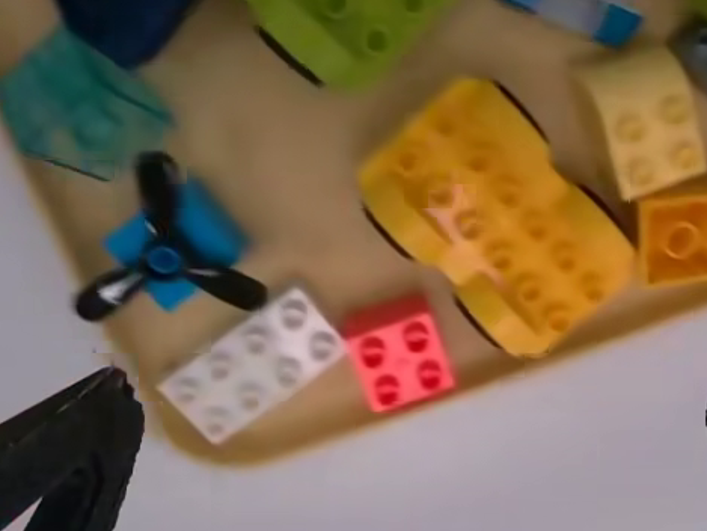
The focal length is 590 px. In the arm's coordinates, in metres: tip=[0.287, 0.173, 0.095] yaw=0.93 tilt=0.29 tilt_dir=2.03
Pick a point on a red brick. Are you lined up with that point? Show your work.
Red brick: pixel (401, 355)
Going straight down, the gripper lands at: (378, 234)
Gap right in the image ≈ 0.007 m
Gap up in the image ≈ -0.046 m
Image right, in the arm's axes = (cos(yaw), sin(yaw)) = (cos(0.93), sin(0.93)) = (0.598, 0.802)
Image up, in the arm's axes = (-sin(yaw), cos(yaw)) = (-0.802, 0.598)
Move = gap right × image right + gap up × image up = 0.007 × (0.598, 0.802) + (-0.046) × (-0.802, 0.598) = (0.041, -0.022) m
New position = tip + move = (0.287, 0.173) + (0.041, -0.022) = (0.328, 0.151) m
Length of the move = √(0.041² + (-0.022)²) = 0.047 m
Lined up (within 0.02 m)? 0.047 ≥ 0.02, so no
